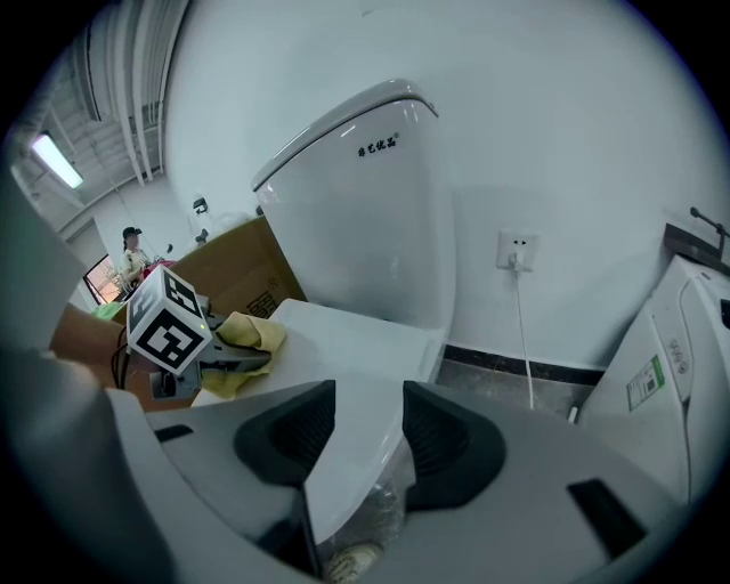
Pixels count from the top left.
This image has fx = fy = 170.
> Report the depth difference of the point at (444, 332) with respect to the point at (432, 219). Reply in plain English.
by 3.8 inches
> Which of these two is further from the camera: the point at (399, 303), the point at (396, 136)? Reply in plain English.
The point at (399, 303) is farther.
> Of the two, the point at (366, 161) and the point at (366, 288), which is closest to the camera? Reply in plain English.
The point at (366, 161) is closer.
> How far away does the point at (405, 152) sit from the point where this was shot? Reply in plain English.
5.6 inches or so.
